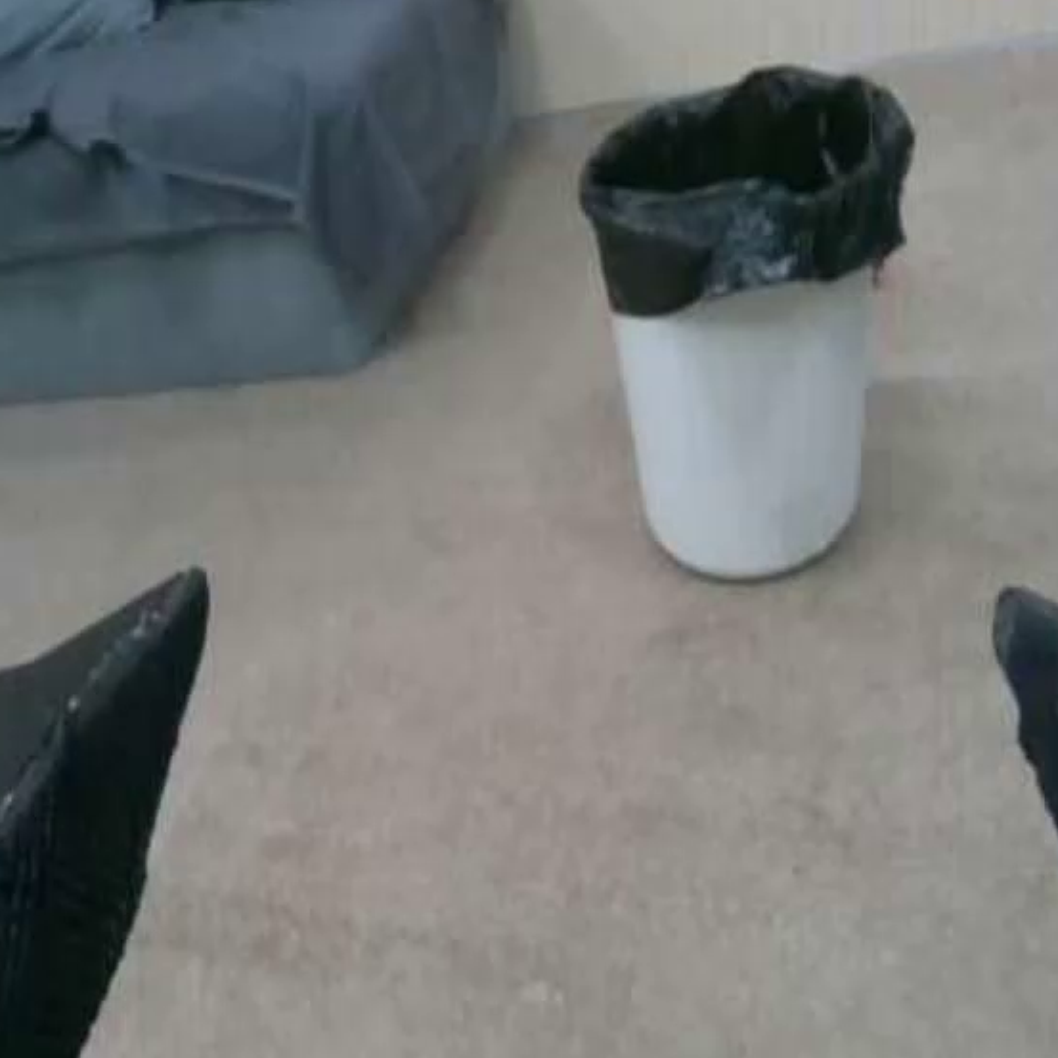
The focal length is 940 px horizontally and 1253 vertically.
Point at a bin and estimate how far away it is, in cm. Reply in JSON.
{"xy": [745, 203], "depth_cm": 64.5}
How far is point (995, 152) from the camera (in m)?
1.235
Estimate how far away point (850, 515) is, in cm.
80.5
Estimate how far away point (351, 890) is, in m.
0.674
